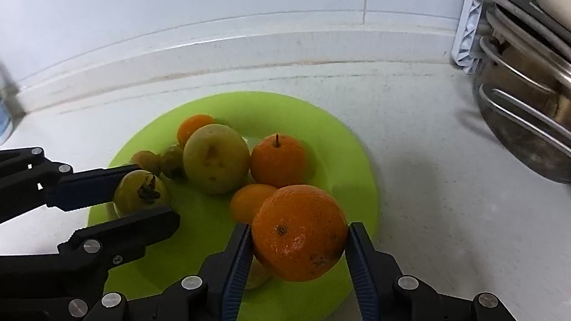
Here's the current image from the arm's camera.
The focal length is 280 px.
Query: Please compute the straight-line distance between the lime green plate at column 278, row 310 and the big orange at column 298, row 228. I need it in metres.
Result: 0.069 m.
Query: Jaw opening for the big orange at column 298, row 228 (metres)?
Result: 0.039 m.
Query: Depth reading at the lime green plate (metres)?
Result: 0.137 m.
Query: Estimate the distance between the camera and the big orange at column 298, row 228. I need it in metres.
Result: 0.102 m.
